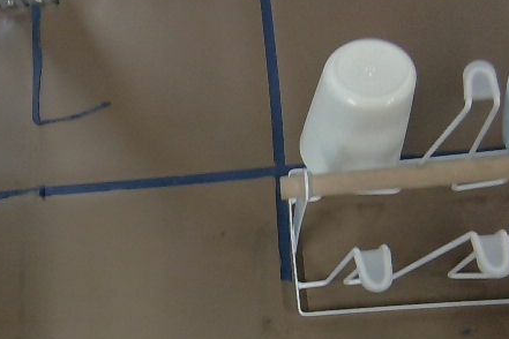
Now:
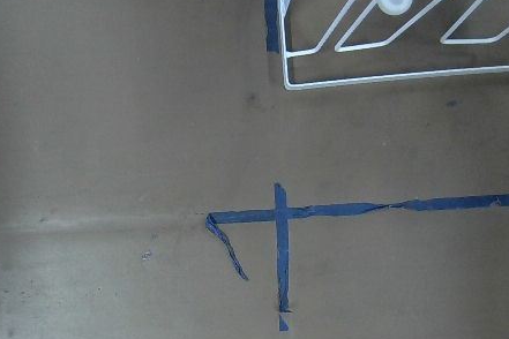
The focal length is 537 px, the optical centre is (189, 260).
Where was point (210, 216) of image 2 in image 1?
out of view
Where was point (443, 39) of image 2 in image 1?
[451, 274]
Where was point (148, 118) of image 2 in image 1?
[170, 337]
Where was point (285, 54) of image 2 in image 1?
[297, 285]
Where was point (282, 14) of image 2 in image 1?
[293, 250]
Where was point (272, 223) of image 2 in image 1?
out of view
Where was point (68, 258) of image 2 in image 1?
out of view
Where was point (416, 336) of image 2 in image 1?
out of view
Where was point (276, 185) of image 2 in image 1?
out of view
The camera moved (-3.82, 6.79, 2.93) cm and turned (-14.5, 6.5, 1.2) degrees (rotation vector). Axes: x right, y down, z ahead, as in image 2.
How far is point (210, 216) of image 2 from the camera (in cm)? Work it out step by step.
Same point in image 1: out of view, so can't triangulate
Depth ≈ 46.2 cm
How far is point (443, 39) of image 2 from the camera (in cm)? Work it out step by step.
Same point in image 1: (451, 274)
Lens distortion: small
With the camera's turn undone = (451, 274) rotated by (14.5, -6.5, -1.2) degrees = (384, 134)
Parallax in y = 134 - 39 = 95 px
Pixels from centre = 134 - 260 = -126 px
Depth = (focal length * move down - pixels from centre * move ahead) / parallax = (537 * 6.79 - (-126) * 2.93) / 95 = (3646.23 - (-369.18)) / 95 = 4015.41 / 95 = 42.3 cm
